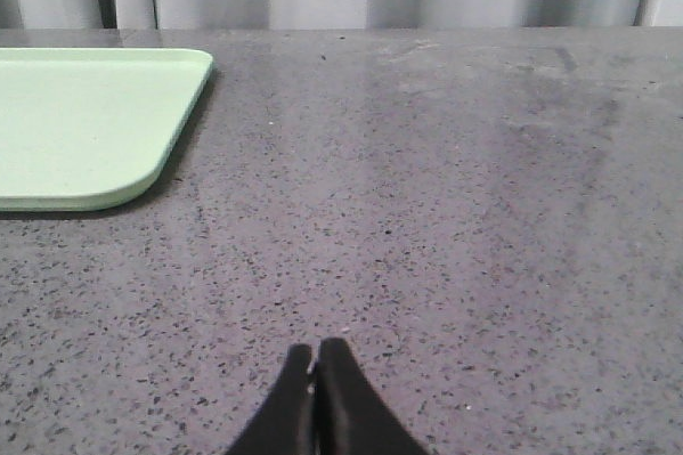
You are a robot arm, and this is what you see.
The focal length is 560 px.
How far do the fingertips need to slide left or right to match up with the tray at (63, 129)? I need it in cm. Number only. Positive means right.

-16.9

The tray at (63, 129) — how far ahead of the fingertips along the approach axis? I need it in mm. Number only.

270

